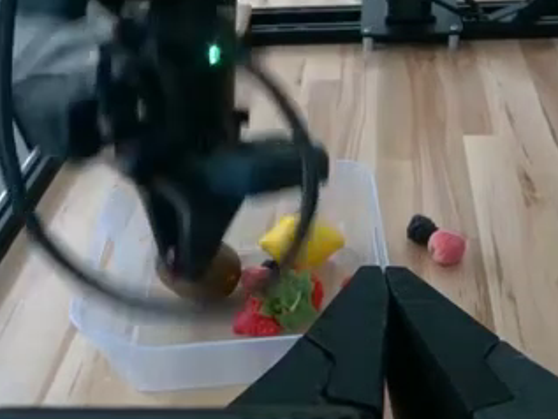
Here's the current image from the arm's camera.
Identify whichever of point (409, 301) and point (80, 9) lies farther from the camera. point (80, 9)
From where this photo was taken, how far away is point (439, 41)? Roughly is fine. 73 centimeters
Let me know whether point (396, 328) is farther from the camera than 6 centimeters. yes
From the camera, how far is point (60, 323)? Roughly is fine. 45 centimeters
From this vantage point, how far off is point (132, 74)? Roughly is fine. 27 centimeters
